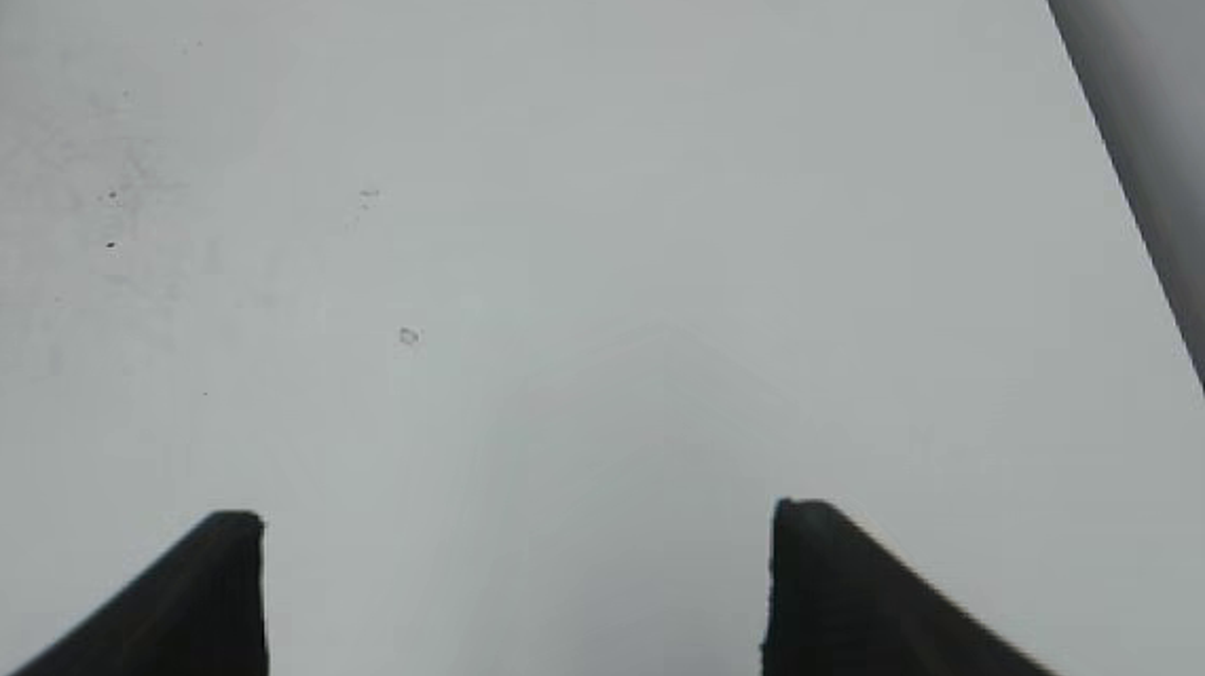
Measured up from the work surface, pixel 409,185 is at 0.0 cm.
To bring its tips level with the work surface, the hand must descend 21.3 cm.
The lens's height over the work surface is 32.6 cm.
